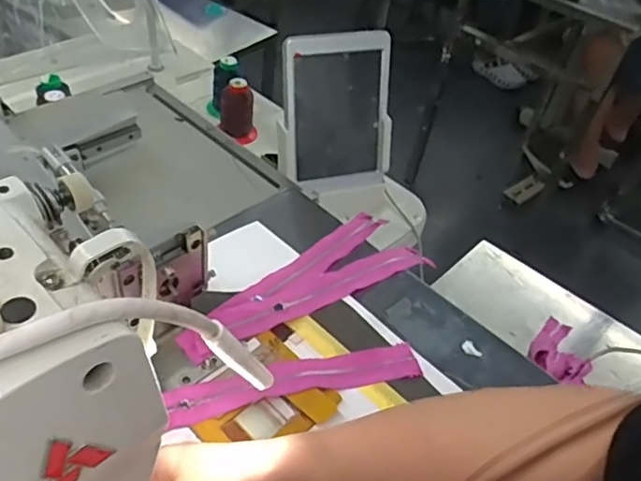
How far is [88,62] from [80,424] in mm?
1032

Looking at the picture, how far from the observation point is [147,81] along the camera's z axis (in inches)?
34.44

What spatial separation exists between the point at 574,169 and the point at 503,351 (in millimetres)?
1955

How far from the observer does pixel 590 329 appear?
967mm

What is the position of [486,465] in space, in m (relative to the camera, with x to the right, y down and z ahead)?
(0.098, 0.133, 0.348)

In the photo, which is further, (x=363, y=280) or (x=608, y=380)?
(x=608, y=380)

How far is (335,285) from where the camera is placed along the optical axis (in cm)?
60.5

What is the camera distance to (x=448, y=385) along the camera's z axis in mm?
537

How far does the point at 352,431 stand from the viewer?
35.9 centimetres

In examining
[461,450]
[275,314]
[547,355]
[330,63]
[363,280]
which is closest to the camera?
[461,450]

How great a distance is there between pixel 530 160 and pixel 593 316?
1.54 m

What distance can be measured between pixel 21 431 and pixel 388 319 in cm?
41.5

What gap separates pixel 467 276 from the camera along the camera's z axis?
0.99m

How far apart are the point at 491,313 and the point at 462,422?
65.1cm

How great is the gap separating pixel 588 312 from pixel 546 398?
0.71m

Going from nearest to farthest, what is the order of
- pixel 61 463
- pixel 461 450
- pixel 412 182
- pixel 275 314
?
pixel 61 463, pixel 461 450, pixel 275 314, pixel 412 182

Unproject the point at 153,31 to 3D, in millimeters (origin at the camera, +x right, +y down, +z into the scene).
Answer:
(-304, -380, 1085)

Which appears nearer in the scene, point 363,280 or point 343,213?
point 363,280

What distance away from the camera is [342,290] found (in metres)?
0.60

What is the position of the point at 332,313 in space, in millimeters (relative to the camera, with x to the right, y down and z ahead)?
(12, 71, 580)

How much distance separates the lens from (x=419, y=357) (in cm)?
55.3

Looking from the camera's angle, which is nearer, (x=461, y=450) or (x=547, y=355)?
(x=461, y=450)

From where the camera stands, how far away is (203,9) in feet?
6.65
